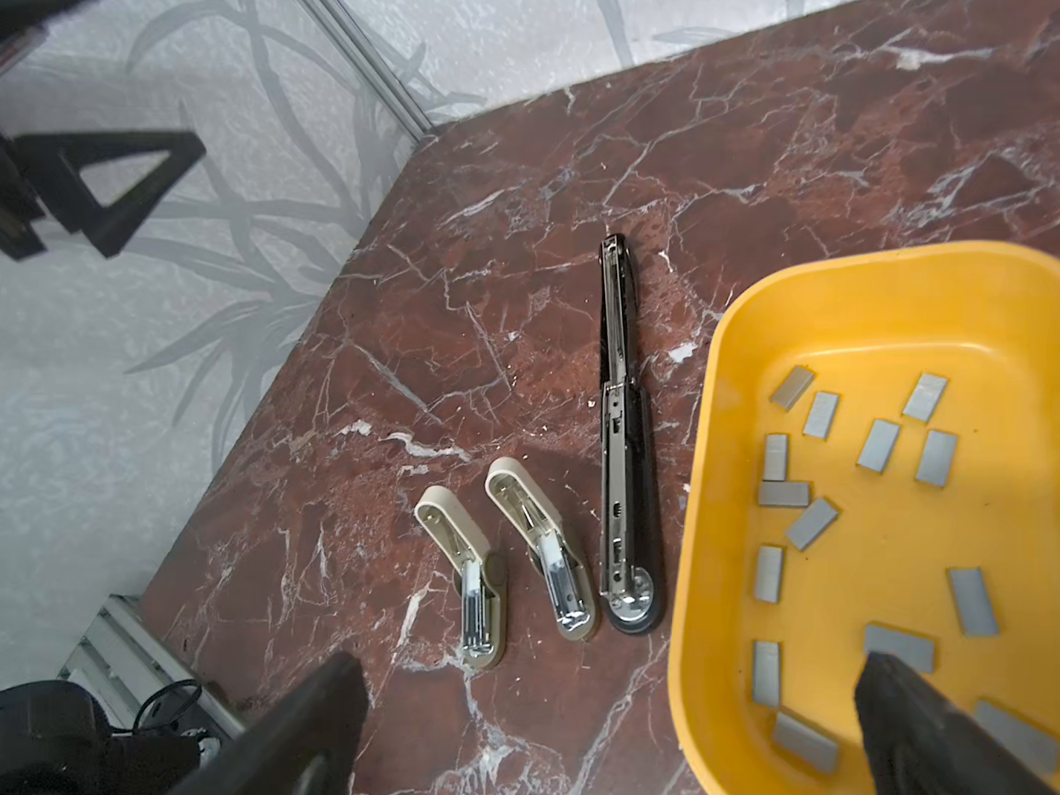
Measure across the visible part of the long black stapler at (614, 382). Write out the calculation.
Actual size ~ 28.1 cm
Endpoints: (602, 240), (636, 634)
Size in the image = sqrt((636 - 602)**2 + (634 - 240)**2) = 395 px
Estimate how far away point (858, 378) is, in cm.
29.8
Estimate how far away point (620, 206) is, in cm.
48.5
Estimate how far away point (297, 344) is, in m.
0.65
